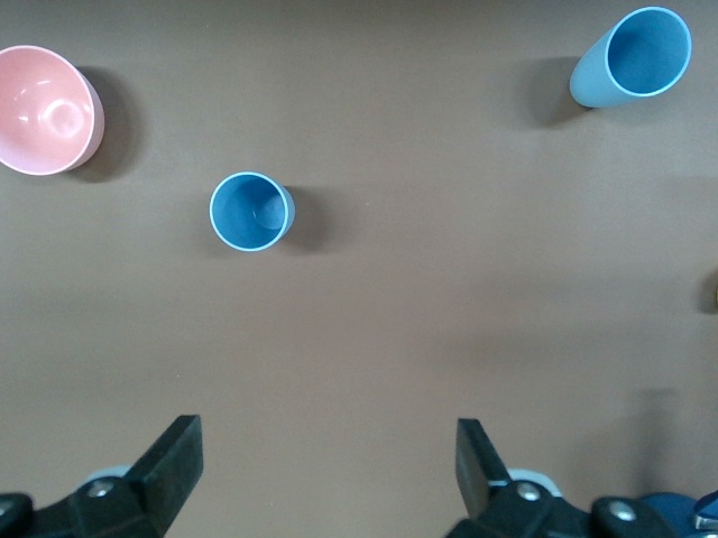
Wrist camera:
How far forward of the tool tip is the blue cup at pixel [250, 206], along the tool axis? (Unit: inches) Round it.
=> 15
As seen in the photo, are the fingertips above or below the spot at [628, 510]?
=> above
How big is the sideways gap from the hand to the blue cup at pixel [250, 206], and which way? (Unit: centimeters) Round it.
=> 12 to the left
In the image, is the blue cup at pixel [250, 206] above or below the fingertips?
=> above
